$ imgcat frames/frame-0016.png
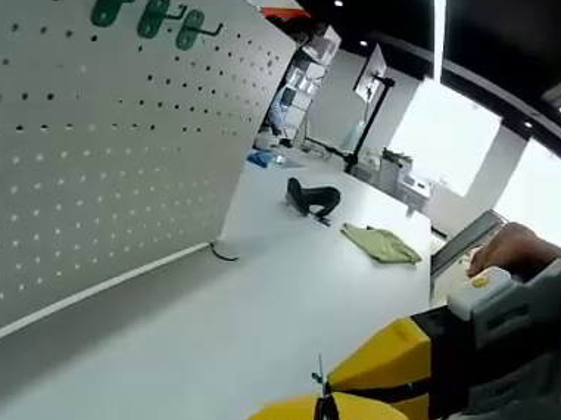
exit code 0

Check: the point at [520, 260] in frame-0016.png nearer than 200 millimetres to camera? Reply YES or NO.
YES
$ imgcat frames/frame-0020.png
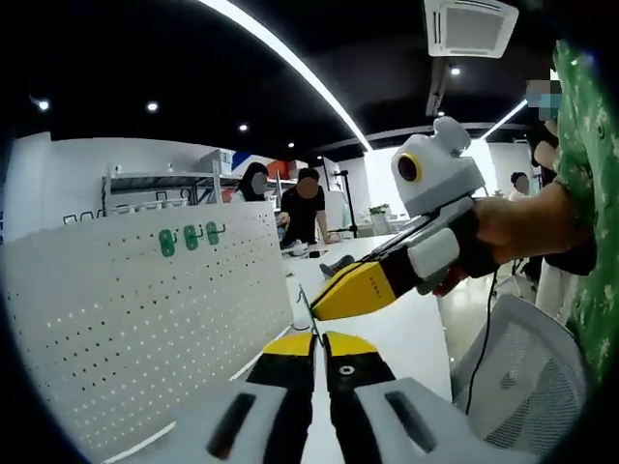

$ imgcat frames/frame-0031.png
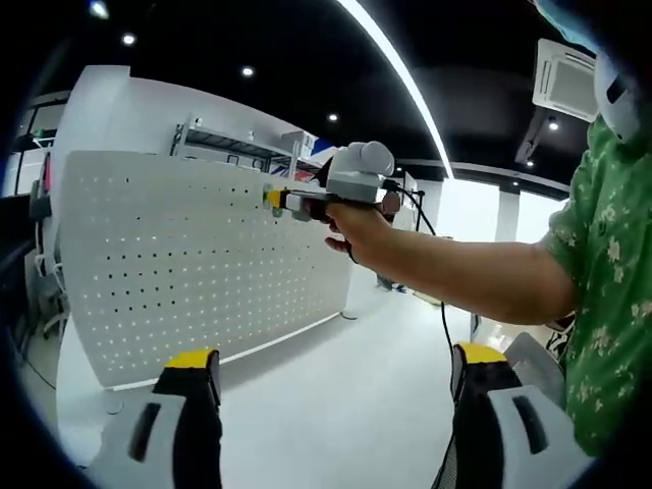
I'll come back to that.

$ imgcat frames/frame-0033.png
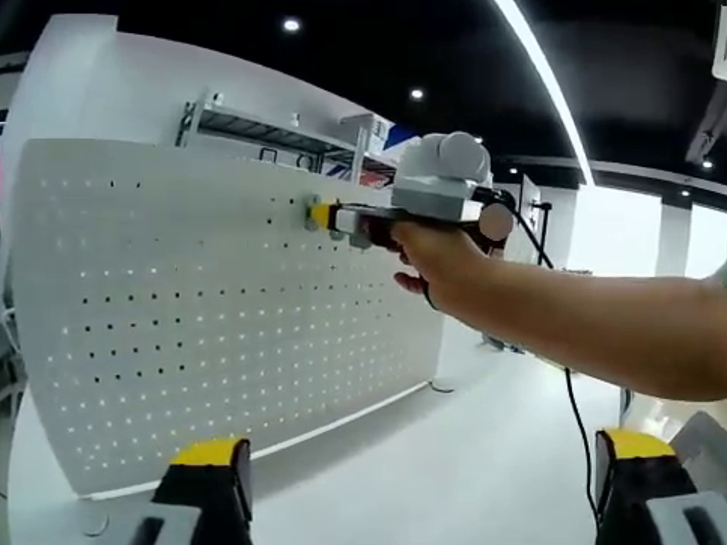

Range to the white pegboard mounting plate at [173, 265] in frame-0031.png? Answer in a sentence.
The depth at the white pegboard mounting plate at [173, 265] in frame-0031.png is 256 millimetres.
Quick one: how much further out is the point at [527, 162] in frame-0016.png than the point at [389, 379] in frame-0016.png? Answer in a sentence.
Taking the point at [389, 379] in frame-0016.png as the reference, the point at [527, 162] in frame-0016.png is farther away by 4244 millimetres.
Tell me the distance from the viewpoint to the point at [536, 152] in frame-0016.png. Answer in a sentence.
Seen from the camera, the point at [536, 152] in frame-0016.png lies at a depth of 4254 millimetres.
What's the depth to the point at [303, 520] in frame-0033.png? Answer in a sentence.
The depth at the point at [303, 520] in frame-0033.png is 269 millimetres.
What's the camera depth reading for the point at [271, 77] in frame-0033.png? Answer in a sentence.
The picture puts the point at [271, 77] in frame-0033.png at a depth of 2573 millimetres.
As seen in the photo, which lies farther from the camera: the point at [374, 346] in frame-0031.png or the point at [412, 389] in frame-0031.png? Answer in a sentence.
Seen from the camera, of the point at [374, 346] in frame-0031.png and the point at [412, 389] in frame-0031.png the further one is the point at [374, 346] in frame-0031.png.
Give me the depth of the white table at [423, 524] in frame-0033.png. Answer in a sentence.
The camera sees the white table at [423, 524] in frame-0033.png at a depth of 271 millimetres.
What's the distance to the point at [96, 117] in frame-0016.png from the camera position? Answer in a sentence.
The point at [96, 117] in frame-0016.png appears at a camera distance of 241 millimetres.
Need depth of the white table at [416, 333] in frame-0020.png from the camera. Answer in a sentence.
The depth at the white table at [416, 333] in frame-0020.png is 417 millimetres.
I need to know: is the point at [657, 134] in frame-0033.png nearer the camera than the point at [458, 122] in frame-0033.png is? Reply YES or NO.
YES
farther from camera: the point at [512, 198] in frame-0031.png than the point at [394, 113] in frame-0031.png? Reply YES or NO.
YES
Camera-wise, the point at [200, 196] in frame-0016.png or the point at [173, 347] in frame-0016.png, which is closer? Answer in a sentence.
Between the point at [200, 196] in frame-0016.png and the point at [173, 347] in frame-0016.png, the one more in the foreground is the point at [173, 347] in frame-0016.png.
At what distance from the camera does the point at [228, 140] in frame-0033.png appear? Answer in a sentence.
Measured from the camera, the point at [228, 140] in frame-0033.png is 2455 millimetres away.
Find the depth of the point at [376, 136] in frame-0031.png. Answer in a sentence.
The estimated depth of the point at [376, 136] in frame-0031.png from the camera is 4154 millimetres.
